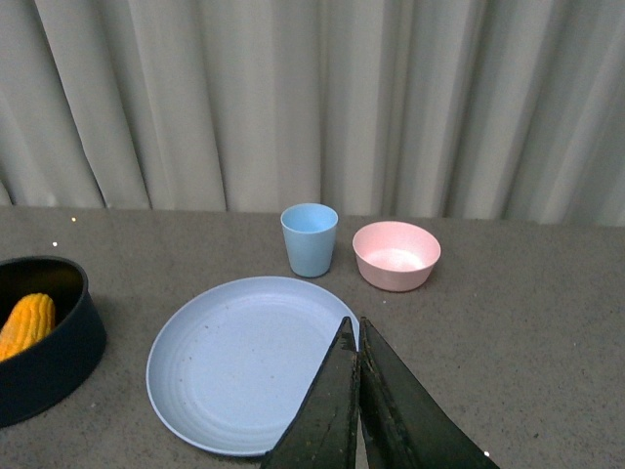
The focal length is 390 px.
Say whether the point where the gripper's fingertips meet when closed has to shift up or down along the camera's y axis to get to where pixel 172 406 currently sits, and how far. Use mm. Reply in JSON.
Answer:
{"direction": "down", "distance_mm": 137}

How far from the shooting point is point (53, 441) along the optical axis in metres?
0.356

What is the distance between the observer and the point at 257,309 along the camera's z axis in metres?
0.484

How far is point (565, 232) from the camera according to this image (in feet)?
2.128

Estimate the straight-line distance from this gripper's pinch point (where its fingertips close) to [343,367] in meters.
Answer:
0.022

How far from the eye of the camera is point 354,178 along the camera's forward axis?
2.203 ft

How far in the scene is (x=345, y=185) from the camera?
685 mm

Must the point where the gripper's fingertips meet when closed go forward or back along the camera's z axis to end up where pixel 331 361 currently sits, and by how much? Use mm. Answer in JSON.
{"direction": "back", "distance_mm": 19}

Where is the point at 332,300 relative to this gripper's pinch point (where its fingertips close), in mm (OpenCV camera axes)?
(16, 51, 367)

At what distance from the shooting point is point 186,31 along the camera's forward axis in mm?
538

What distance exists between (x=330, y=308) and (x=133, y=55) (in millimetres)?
474

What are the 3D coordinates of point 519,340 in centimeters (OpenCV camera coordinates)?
(23.9, 11.8, 44.8)

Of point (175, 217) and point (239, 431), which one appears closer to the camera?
point (239, 431)

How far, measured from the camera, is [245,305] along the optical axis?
489mm

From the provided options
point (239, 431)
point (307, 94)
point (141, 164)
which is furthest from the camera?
point (141, 164)

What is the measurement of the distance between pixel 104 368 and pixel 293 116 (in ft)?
1.393

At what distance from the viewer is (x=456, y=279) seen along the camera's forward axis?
541 millimetres

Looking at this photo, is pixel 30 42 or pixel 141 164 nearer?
pixel 30 42

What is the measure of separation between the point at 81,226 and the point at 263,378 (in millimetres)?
476

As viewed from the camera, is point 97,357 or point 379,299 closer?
point 97,357

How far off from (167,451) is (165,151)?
45.9cm

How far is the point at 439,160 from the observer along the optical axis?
639mm

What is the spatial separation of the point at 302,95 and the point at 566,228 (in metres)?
0.496

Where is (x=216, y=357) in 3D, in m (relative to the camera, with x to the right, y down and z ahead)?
(-0.106, 0.129, 0.425)

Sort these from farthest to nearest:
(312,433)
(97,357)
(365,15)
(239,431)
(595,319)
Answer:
(365,15) → (595,319) → (97,357) → (239,431) → (312,433)

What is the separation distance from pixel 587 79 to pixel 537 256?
0.265m

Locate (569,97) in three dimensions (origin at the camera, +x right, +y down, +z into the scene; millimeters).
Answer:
(390, -216, 585)
